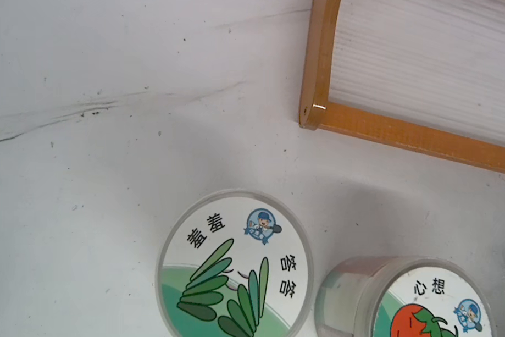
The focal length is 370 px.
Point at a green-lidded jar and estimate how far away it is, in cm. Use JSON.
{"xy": [233, 275], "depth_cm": 18.4}
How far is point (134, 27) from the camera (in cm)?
27.8
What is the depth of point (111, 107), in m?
0.27
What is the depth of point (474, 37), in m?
0.35
